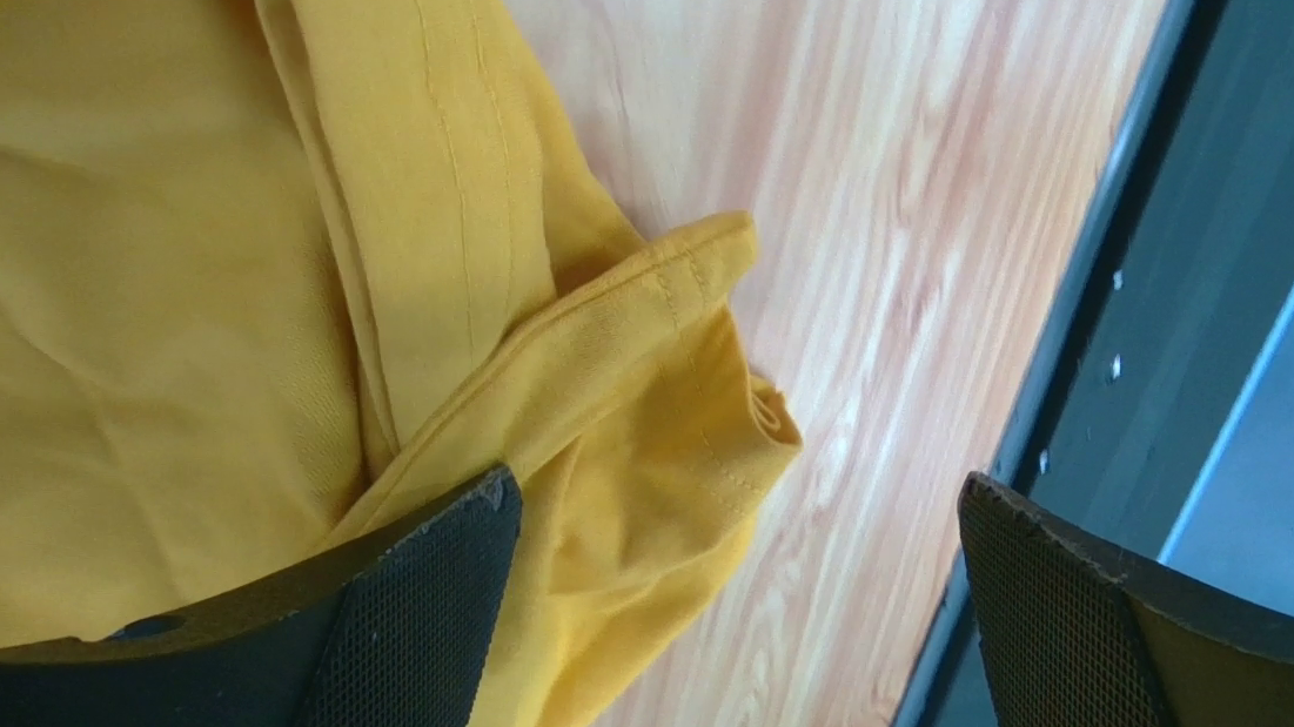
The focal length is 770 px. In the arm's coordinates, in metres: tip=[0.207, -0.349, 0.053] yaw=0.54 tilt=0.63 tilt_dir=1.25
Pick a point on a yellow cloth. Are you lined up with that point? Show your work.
Yellow cloth: at (329, 296)
Spot straight below the gripper: (681, 431)
Error right in the picture: about -0.062 m
Error up in the picture: about 0.039 m
Picture right, in the arm's axes = (cos(yaw), sin(yaw)) = (cos(0.54), sin(0.54)) = (0.858, 0.514)
Picture up, in the arm's axes = (-sin(yaw), cos(yaw)) = (-0.514, 0.858)
Move = error right * picture right + error up * picture up = -0.062 * (0.858, 0.514) + 0.039 * (-0.514, 0.858) = (-0.073, 0.002) m
Goal = tip + move = (0.207, -0.349) + (-0.073, 0.002) = (0.134, -0.347) m
Length of the move = sqrt((-0.073)^2 + 0.002^2) = 0.073 m
Lined up (within 0.02 m)? 0.073 >= 0.02, so no
